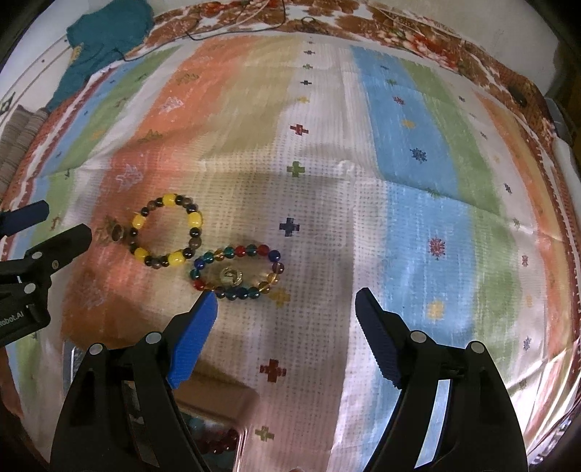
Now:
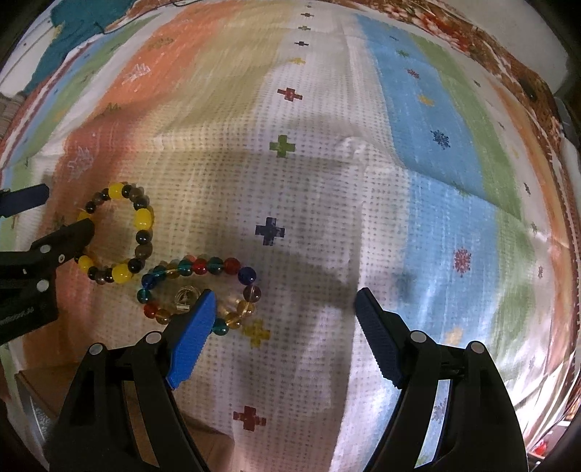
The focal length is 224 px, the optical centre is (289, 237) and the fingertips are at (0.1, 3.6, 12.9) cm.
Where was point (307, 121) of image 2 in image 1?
[313, 150]
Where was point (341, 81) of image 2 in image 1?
[338, 115]
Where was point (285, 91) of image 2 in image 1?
[295, 127]
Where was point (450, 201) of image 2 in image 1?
[423, 202]
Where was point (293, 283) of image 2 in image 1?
[306, 261]
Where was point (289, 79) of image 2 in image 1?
[298, 116]
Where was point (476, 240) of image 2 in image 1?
[449, 232]
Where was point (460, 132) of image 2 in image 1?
[438, 147]
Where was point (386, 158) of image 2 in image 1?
[369, 174]
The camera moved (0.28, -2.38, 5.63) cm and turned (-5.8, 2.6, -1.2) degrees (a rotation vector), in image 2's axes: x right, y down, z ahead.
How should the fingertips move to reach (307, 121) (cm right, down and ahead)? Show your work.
Match in image 1: (313, 150)
Lens distortion: too large to triangulate
Estimated depth ≈ 14.4 cm
Right of the camera ≈ 1.3 cm
Down from the camera ≈ -8.2 cm
From the fingertips = (right, down, depth) - fingertips = (1.3, -8.2, 14.4) - (0.1, 3.6, 12.9) = (1.2, -11.8, 1.5) cm
Would closing now pinch that exact spot? no
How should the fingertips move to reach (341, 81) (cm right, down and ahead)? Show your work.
Match in image 1: (338, 115)
Lens distortion: too large to triangulate
Estimated depth ≈ 16.4 cm
Right of the camera ≈ 4.7 cm
Down from the camera ≈ -14.2 cm
From the fingertips = (right, down, depth) - fingertips = (4.7, -14.2, 16.4) - (0.1, 3.6, 12.9) = (4.6, -17.8, 3.5) cm
Would closing now pinch that exact spot? no
